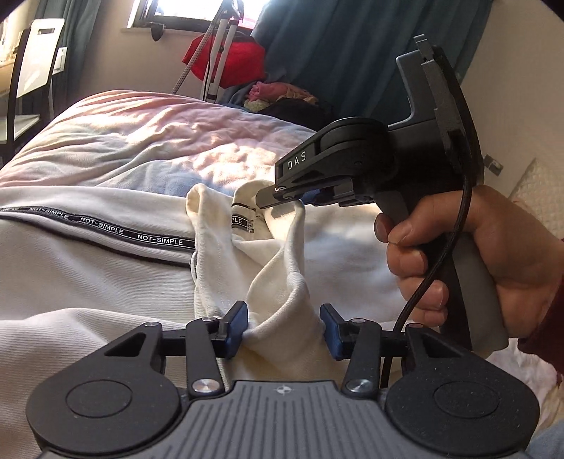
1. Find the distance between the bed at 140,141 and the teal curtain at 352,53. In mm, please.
1610 mm
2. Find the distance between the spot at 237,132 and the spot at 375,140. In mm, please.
448 mm
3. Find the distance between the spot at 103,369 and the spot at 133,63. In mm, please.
1804 mm
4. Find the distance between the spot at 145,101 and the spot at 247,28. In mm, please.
1241 mm
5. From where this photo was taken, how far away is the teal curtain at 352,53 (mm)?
1322 mm
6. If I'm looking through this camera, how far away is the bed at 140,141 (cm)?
33.8 cm
